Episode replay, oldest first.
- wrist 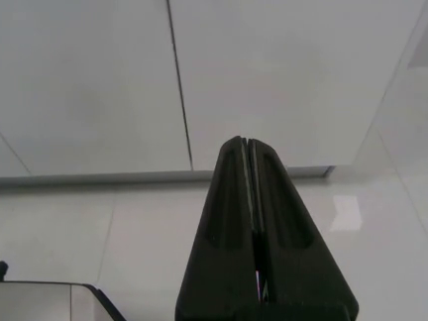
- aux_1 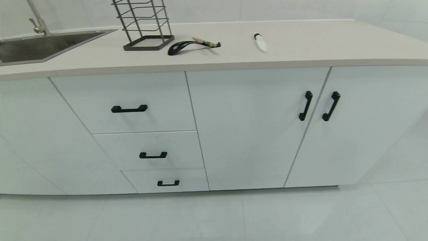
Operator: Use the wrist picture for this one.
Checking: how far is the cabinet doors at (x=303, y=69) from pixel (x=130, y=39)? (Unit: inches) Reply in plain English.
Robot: I'd say 12.2 inches.
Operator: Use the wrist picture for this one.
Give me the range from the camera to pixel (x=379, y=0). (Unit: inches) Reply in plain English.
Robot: Depth: 19.6 inches.
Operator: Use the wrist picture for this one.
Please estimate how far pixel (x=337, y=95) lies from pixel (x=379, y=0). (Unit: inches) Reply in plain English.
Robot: Somewhere around 7.4 inches.
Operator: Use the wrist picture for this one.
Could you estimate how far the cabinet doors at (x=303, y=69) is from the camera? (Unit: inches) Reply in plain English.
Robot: About 23.2 inches from the camera.
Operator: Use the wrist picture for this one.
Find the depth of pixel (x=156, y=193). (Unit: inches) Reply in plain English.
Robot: Looks like 34.2 inches.
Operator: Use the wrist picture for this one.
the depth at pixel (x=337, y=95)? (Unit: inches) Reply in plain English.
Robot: I'd say 25.2 inches.
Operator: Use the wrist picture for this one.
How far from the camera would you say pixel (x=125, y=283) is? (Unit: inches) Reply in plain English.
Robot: Somewhere near 28.6 inches.
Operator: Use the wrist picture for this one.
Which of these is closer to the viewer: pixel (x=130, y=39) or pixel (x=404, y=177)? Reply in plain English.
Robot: Pixel (x=130, y=39), by the look of it.
